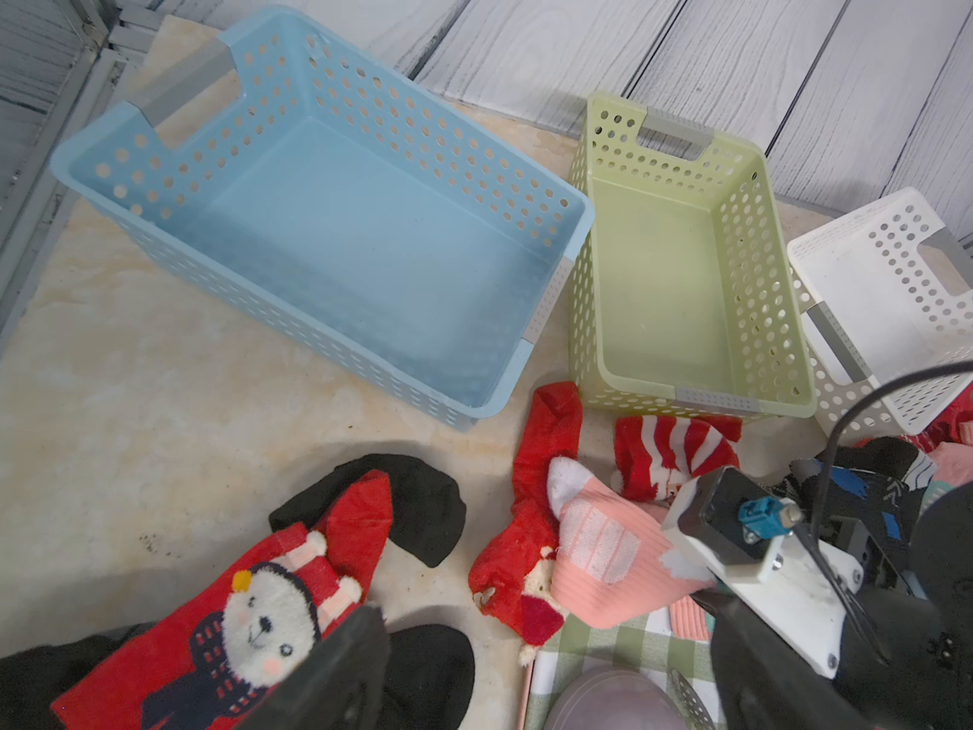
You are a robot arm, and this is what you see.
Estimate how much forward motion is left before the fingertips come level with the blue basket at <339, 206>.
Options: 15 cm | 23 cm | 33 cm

33 cm

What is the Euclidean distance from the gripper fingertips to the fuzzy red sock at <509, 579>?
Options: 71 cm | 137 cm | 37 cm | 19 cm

19 cm

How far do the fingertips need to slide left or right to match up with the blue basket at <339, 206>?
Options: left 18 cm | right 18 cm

left 18 cm

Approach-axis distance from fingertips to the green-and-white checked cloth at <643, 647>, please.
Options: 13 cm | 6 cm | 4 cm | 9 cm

13 cm

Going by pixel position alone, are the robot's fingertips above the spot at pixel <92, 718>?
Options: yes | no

yes

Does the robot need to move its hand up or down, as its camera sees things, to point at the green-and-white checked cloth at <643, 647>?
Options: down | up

down

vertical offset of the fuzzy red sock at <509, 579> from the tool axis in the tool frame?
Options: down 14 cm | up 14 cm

down 14 cm

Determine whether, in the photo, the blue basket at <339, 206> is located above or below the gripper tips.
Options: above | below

above

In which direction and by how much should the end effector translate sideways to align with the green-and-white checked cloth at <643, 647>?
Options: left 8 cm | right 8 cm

right 8 cm

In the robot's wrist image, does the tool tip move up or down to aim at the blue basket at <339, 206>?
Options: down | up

up

